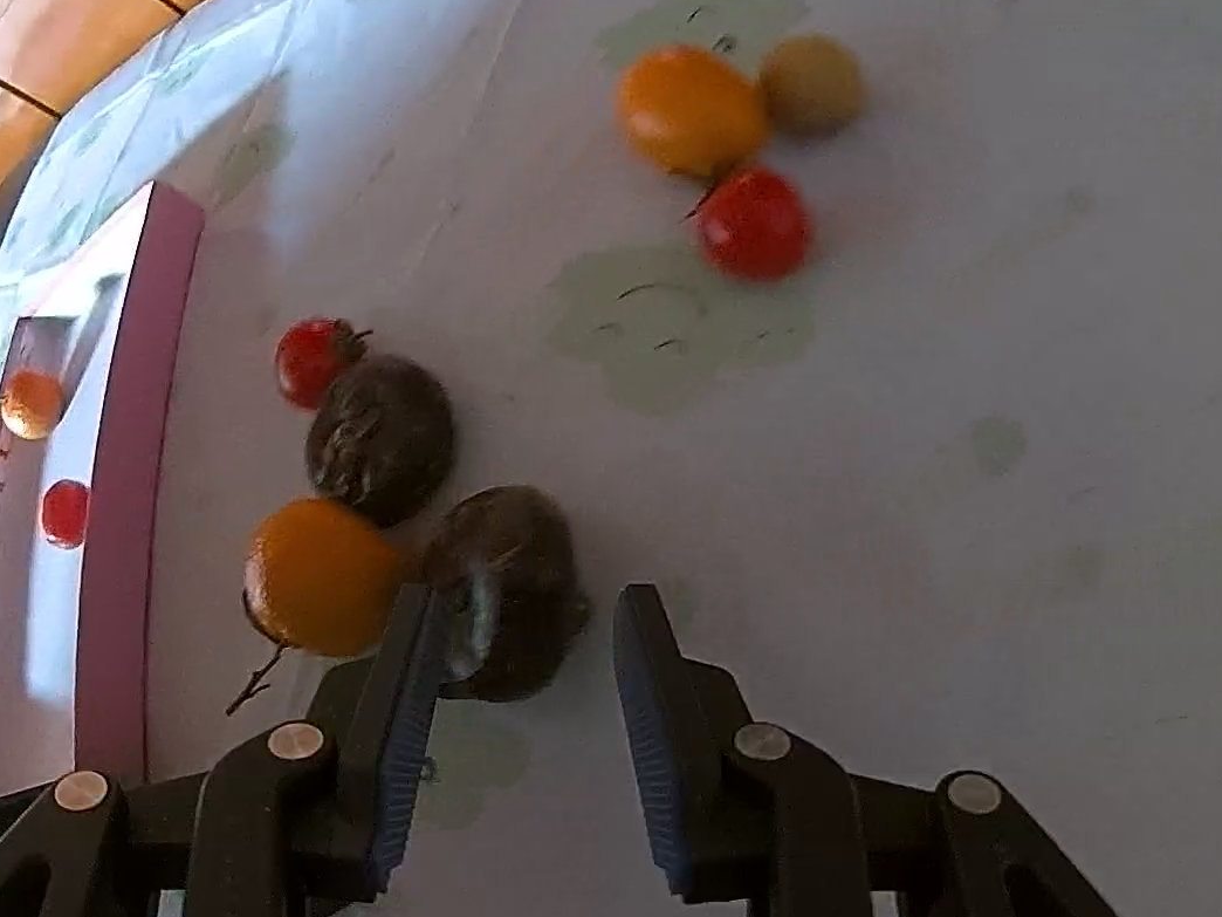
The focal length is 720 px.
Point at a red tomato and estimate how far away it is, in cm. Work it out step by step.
Pixel: (753, 226)
Edge pixels: (717, 187), (793, 271)
Apparent span = sqrt((793 - 717)**2 + (271 - 187)**2) = 113 px
Physical span ~ 2.5 cm
Depth = focal length * physical span / apparent span = 720 * 2.5 / 113 = 15.9 cm
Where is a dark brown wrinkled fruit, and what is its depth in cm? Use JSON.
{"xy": [382, 437], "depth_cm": 17.5}
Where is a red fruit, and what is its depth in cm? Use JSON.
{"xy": [317, 348], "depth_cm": 20.2}
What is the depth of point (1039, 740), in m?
0.099
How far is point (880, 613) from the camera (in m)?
0.124
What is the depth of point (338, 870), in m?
0.063
